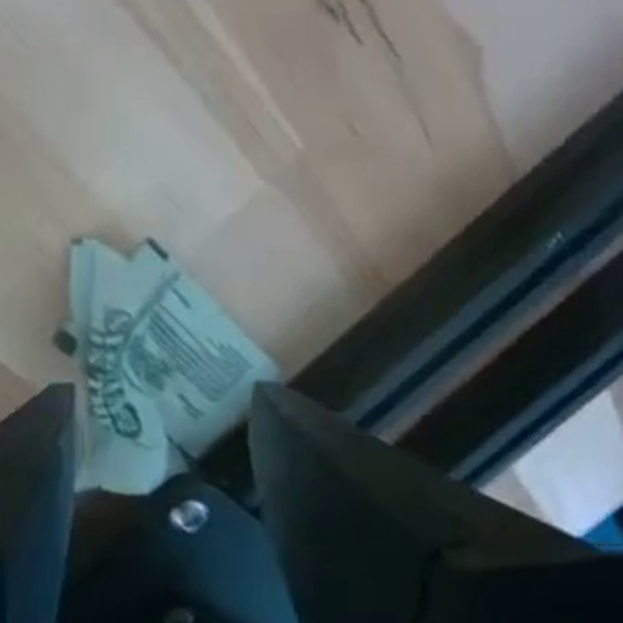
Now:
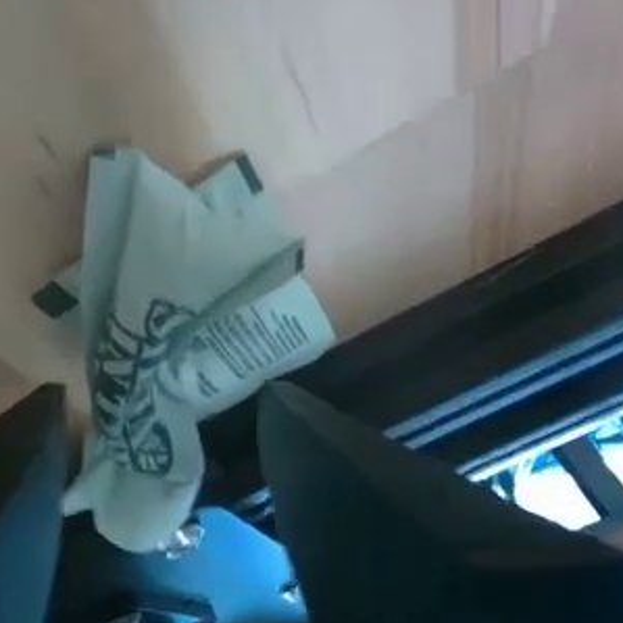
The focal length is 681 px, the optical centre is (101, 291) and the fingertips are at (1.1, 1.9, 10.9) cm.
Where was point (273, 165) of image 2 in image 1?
[173, 242]
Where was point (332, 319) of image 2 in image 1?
[261, 347]
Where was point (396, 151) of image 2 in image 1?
[246, 224]
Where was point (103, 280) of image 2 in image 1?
[84, 313]
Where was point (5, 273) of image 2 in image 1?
[28, 323]
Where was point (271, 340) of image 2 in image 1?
[221, 364]
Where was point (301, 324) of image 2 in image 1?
[237, 351]
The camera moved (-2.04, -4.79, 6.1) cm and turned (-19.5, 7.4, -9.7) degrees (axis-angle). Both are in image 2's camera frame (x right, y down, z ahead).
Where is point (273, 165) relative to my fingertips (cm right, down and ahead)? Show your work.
Match in image 1: (173, 242)
Lens distortion: small
With the camera's turn undone = (173, 242) rotated by (19.5, -7.4, 9.7) degrees = (115, 2)
Shift in y = 2 - 165 = -163 px
Pixels from centre = 2 - 291 = -289 px
Depth = (focal length * move down - pixels from centre * move ahead) / shift = (681 * (-4.79) - (-289) * 6.1) / (-163) = (-3261.99 - (-1762.9)) / (-163) = -1499.09 / (-163) = 9.2 cm
Right of the camera = (x - centre x) * depth / focal length = (273 - 101) * 9.2 / 681 = 2.3 cm
Down from the camera = (y - centre y) * depth / focal length = (165 - 291) * 9.2 / 681 = -1.7 cm
From the fingertips = (right, down, depth) - fingertips = (2.3, -1.7, 9.2) - (1.1, 1.9, 10.9) = (1.2, -3.6, -1.7) cm
Would closing now pinch that exact spot? no
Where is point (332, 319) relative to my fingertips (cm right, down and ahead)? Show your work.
Match in image 1: (261, 347)
Lens distortion: small
With the camera's turn undone = (261, 347) rotated by (19.5, -7.4, 9.7) degrees = (181, 133)
Shift in y = 133 - 319 = -186 px
Pixels from centre = 133 - 291 = -158 px
Depth = (focal length * move down - pixels from centre * move ahead) / shift = (681 * (-4.79) - (-158) * 6.1) / (-186) = (-3261.99 - (-963.8)) / (-186) = -2298.19 / (-186) = 12.4 cm
Right of the camera = (x - centre x) * depth / focal length = (332 - 101) * 12.4 / 681 = 4.2 cm
Down from the camera = (y - centre y) * depth / focal length = (319 - 291) * 12.4 / 681 = 0.5 cm
From the fingertips = (right, down, depth) - fingertips = (4.2, 0.5, 12.4) - (1.1, 1.9, 10.9) = (3.1, -1.4, 1.5) cm
Would closing now pinch that exact spot? no
